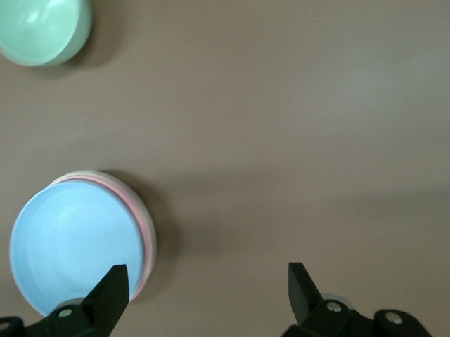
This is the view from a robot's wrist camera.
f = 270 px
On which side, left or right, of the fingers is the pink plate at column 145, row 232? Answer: left
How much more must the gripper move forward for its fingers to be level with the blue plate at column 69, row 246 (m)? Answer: ~0.197 metres
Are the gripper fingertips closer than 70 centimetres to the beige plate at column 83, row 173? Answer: yes
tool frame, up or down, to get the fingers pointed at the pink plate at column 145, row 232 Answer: down
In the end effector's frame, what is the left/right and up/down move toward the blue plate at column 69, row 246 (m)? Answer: left 0.200 metres / down 0.067 metres
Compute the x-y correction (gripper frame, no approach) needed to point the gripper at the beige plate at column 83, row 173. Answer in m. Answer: left 0.184 metres / up 0.030 metres
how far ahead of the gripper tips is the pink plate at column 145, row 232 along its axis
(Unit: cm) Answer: ~18.5 centimetres
